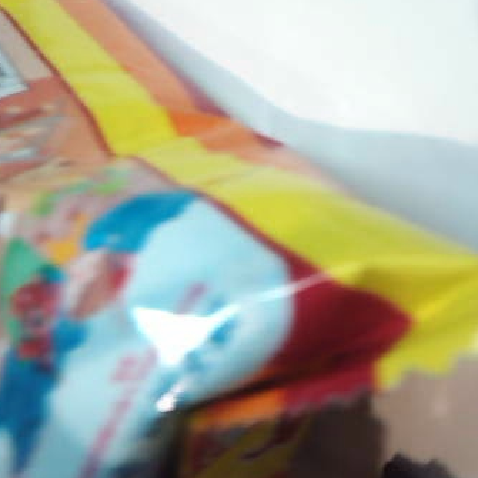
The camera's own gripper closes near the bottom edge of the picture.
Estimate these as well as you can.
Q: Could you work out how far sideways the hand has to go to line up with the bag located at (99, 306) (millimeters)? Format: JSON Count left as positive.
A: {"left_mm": 1}
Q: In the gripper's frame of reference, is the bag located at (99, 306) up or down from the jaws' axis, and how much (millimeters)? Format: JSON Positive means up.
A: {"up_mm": 36}
